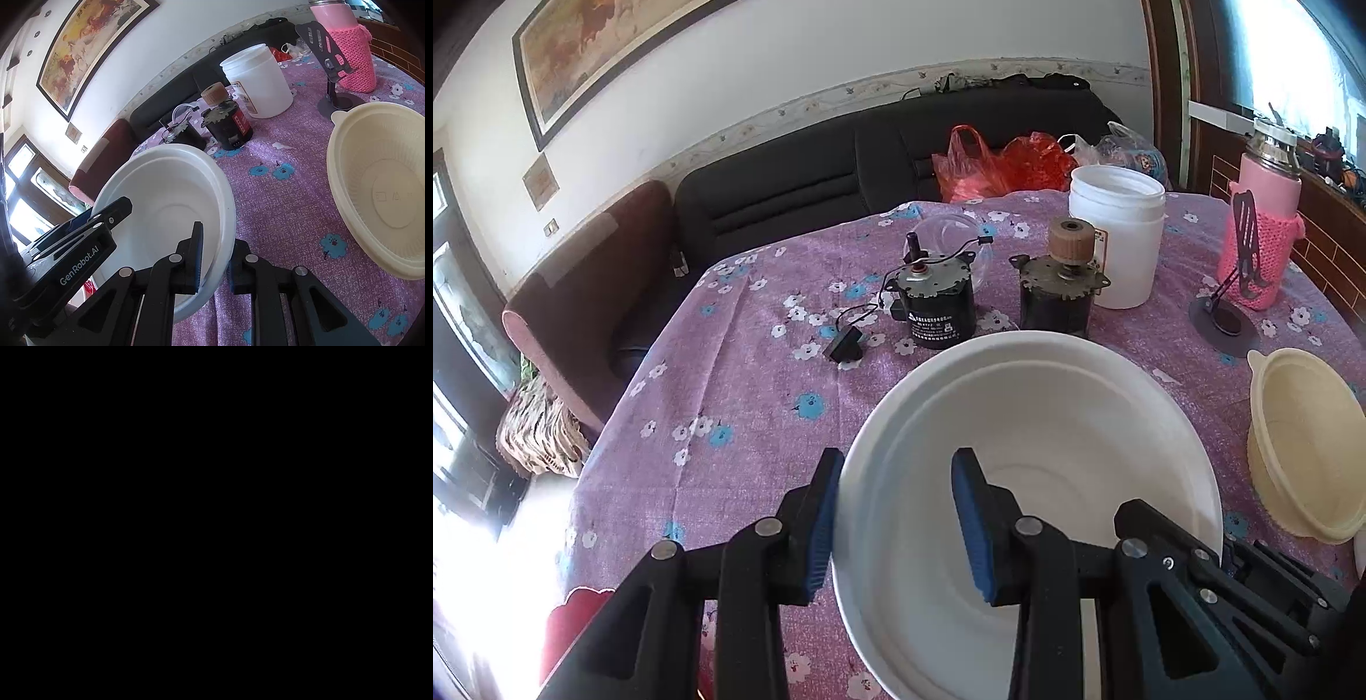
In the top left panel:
From the lens, the surface at 282,175 is about 6.2 inches away.
From the lens, the surface at 339,226 is about 3.8 inches away.
From the lens, the surface at 291,189 is about 5.6 inches away.
From the lens, the surface at 119,192 is about 6.2 inches away.
From the lens, the surface at 328,152 is about 3.6 inches away.
From the lens, the surface at 276,115 is about 8.7 inches away.
From the viewpoint of this photo, the surface at 154,155 is 5.9 inches away.
